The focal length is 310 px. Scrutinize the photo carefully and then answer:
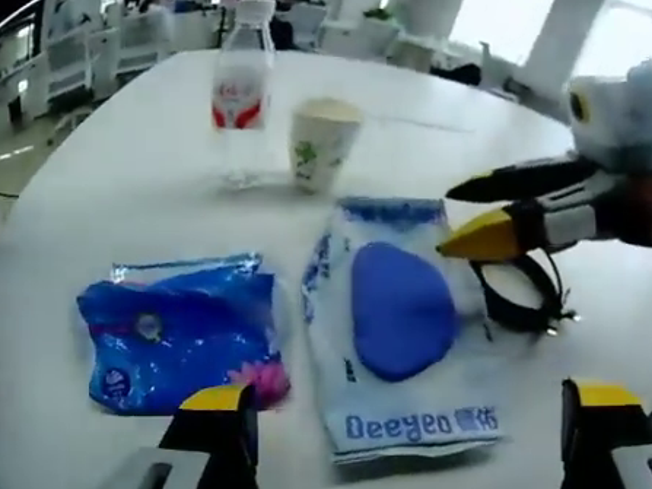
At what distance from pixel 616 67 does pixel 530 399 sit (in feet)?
9.200

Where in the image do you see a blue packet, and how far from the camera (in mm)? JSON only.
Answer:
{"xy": [177, 348], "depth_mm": 160}

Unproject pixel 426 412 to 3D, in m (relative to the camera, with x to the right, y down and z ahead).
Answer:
(0.050, 0.092, 0.144)

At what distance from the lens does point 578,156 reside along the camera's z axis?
0.554 ft

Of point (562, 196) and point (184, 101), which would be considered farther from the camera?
point (184, 101)

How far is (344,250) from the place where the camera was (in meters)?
0.242

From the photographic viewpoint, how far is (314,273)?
0.224 meters

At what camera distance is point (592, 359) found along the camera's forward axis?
189 millimetres

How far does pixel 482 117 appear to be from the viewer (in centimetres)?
69.7

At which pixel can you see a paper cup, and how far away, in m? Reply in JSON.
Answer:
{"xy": [321, 142], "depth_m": 0.264}

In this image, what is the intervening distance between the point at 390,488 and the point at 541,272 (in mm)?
245

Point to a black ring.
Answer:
[524, 297]

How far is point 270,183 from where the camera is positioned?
0.311 metres

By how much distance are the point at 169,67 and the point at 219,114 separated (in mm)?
634

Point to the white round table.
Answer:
(107,202)

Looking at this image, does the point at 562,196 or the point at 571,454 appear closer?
the point at 571,454

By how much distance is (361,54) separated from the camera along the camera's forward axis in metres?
2.198

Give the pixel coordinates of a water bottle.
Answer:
[239, 86]

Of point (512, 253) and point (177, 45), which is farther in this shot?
point (177, 45)

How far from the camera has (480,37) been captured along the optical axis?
2.850 metres

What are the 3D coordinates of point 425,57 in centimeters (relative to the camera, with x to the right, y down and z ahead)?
(87.4, -187.4, 256.4)

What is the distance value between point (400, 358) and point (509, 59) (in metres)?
3.654
